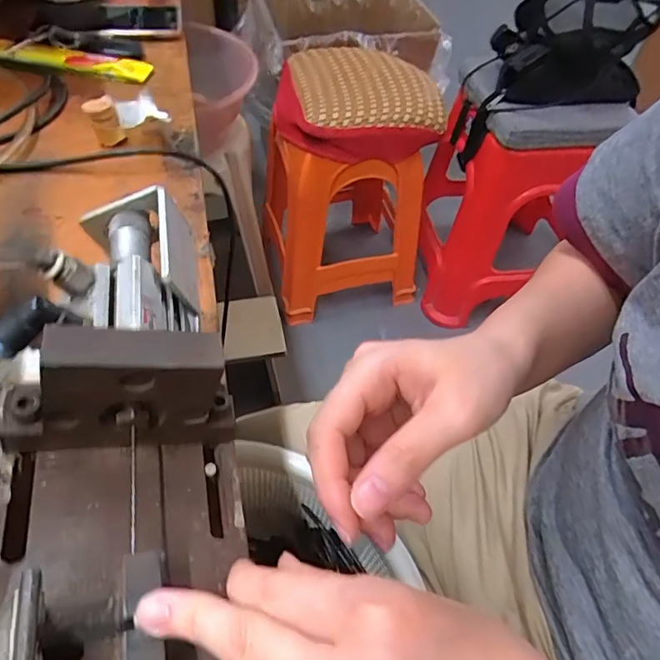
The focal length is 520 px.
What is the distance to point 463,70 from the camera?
109.1 cm

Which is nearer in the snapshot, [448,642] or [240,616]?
[448,642]

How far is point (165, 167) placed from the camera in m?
0.450

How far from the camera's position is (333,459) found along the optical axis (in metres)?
0.210

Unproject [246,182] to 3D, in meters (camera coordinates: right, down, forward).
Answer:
(-0.175, -0.308, 1.082)

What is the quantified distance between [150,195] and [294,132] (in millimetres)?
731

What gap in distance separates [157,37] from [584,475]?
0.636 meters

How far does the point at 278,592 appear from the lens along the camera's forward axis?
0.547ft

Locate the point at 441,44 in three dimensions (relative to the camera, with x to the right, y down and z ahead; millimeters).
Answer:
(301, -773, 1398)

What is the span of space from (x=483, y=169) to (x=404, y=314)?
0.469 m

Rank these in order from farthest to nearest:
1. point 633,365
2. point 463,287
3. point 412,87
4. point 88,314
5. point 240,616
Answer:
point 463,287 → point 412,87 → point 633,365 → point 88,314 → point 240,616

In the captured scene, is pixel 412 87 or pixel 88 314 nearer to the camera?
pixel 88 314

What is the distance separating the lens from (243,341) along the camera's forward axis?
1.003m

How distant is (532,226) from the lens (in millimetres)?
1493

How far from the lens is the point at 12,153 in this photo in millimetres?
446

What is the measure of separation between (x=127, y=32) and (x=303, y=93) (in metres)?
0.486

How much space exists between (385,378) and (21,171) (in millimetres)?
390

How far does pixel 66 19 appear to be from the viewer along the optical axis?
65.3cm

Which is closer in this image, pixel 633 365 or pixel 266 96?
pixel 633 365

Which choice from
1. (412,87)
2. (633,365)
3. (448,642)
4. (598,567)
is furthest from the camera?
(412,87)

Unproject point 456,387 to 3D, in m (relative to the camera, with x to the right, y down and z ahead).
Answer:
(0.054, 0.025, 0.222)

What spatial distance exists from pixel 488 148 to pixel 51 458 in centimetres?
100.1

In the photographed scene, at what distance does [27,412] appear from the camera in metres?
0.227
